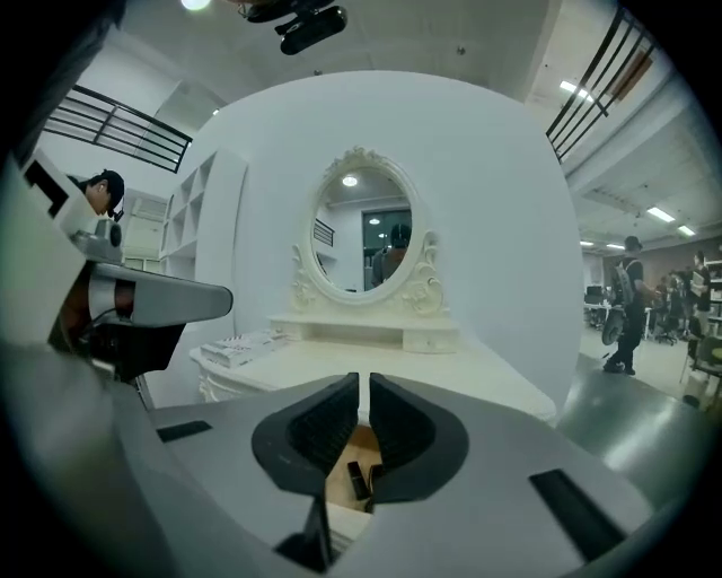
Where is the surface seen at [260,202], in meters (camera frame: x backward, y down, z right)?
(-0.850, -0.519, -0.626)

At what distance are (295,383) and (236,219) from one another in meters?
1.113

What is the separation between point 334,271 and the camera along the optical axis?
756 millimetres

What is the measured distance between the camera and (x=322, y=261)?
0.767 m

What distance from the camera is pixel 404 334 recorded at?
525 millimetres

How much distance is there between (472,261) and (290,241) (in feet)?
2.671

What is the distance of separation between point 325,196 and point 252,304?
71.1 cm

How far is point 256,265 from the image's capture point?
854 millimetres

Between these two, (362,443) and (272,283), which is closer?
(362,443)

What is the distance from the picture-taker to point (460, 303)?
0.593 metres

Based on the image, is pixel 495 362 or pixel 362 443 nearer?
pixel 362 443

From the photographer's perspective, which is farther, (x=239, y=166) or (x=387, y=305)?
(x=239, y=166)

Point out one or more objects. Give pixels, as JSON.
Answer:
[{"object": "glass mirror", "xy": [372, 243]}]

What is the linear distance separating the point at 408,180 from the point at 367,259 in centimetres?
37.5

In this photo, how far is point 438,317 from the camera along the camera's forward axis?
594mm

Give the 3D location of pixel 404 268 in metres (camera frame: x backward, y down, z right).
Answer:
(-0.624, -0.082, 0.145)

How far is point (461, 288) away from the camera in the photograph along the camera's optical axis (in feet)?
1.944

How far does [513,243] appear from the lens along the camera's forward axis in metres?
0.536
